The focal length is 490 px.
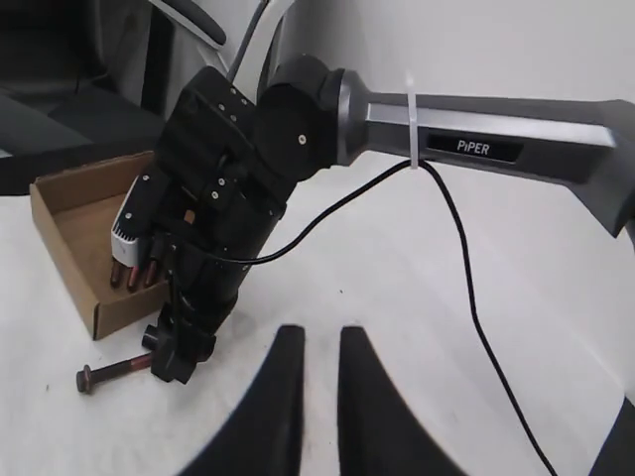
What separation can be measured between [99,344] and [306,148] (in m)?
0.258

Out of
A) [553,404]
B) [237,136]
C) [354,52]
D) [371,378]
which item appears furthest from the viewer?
[354,52]

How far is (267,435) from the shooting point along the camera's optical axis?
0.078 metres

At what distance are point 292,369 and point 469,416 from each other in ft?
1.506

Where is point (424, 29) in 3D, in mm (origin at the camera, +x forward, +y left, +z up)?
(723, -155, 276)

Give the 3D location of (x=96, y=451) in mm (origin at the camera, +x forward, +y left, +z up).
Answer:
(360, 161, -171)

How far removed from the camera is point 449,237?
69.7 centimetres

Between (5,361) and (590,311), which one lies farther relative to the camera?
(590,311)

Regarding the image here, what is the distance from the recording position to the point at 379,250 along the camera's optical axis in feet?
2.063

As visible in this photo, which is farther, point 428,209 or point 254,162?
point 428,209

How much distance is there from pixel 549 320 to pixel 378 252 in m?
0.237

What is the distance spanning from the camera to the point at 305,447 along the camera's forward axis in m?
0.411

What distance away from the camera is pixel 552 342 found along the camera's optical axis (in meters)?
0.608

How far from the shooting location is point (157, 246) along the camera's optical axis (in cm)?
37.0

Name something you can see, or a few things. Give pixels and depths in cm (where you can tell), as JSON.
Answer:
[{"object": "box", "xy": [69, 249]}, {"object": "bolt", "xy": [110, 373], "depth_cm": 39.5}]

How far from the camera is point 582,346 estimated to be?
2.041 ft

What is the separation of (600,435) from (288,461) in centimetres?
56.9

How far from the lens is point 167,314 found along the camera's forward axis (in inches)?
15.60
